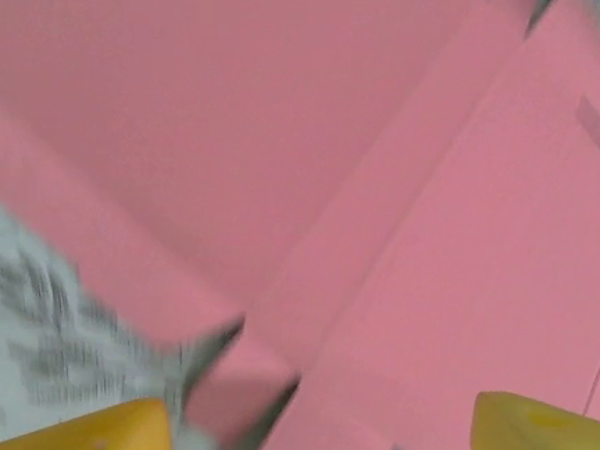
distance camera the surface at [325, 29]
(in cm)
~22.0 centimeters
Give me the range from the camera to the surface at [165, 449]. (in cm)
~9.5 centimeters
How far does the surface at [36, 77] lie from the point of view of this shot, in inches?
~6.8 inches
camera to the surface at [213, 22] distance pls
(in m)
~0.200 meters
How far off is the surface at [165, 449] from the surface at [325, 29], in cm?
~17.6 centimeters
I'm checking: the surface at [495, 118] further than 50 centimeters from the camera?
no
